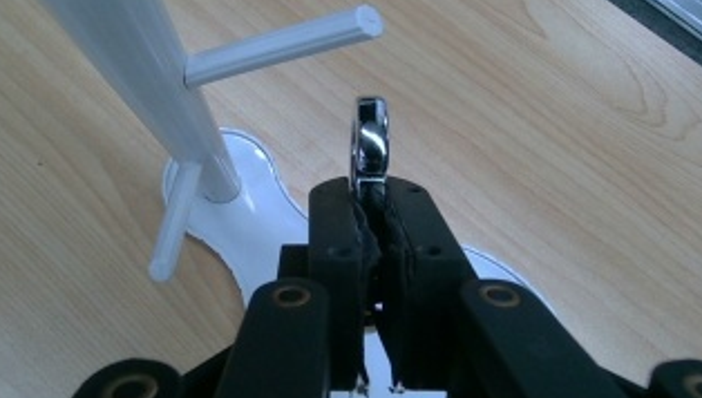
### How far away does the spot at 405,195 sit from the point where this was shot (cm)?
10.5 cm

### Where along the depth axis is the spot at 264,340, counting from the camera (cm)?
6.2 cm

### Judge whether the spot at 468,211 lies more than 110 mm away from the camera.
yep

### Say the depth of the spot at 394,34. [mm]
280 mm

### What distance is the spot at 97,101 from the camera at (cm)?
25.5 cm

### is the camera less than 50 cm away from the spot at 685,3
nope

